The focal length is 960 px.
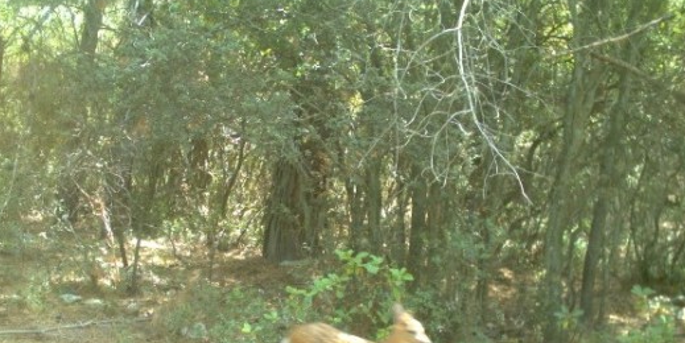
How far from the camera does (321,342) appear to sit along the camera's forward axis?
668cm

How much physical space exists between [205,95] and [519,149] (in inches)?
145

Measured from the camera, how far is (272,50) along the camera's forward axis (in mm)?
10682

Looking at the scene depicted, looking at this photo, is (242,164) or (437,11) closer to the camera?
(437,11)

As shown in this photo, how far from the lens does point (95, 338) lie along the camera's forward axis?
33.0 feet

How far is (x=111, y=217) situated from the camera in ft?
38.6

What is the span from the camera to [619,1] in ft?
32.7

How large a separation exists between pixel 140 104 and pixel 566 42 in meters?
4.70

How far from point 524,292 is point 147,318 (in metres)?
4.36

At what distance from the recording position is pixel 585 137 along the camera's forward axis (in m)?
10.8

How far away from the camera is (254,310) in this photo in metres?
10.1

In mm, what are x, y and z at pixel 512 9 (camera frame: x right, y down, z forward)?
(1507, -1431, 8520)

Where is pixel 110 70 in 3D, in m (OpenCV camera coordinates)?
(-2.54, -1.10, 10.44)

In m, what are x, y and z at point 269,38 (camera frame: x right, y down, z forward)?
(-0.79, -1.45, 10.47)

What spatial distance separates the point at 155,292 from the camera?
12.1 meters

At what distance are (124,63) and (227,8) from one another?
4.80 ft

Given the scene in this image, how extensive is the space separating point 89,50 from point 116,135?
4.73ft

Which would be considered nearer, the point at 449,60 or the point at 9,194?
the point at 449,60

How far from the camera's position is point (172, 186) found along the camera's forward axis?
11.9m

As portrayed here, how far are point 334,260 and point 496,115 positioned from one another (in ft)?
9.48
